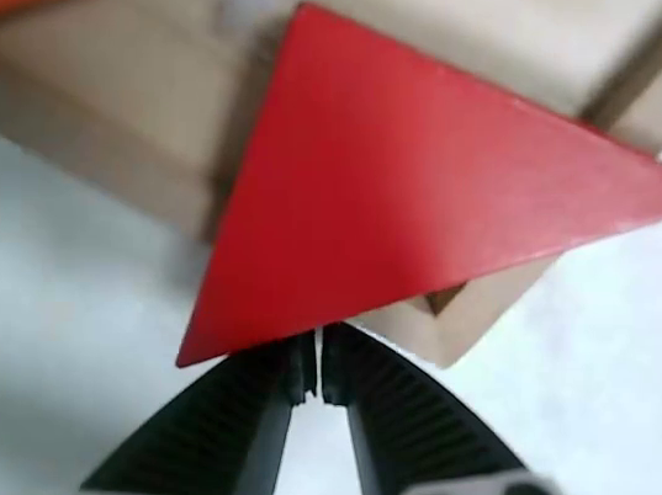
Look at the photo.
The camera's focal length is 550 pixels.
(1) Q: distance between the point at 456,246 and the wooden tray at 485,305?
Solution: 2.1 cm
(2) What distance separates the point at 387,443 from the camera?
(A) 8.9 cm
(B) 4.4 cm
(C) 17.9 cm
(D) 35.8 cm
Solution: A
(3) What depth does the camera see the red triangle at 411,195 at?
(A) 9.2 cm
(B) 4.5 cm
Solution: A
(4) Along the viewing direction, how far away is the point at 441,166?
(A) 16.5 cm
(B) 8.9 cm
(C) 4.8 cm
(D) 30.6 cm
Solution: B
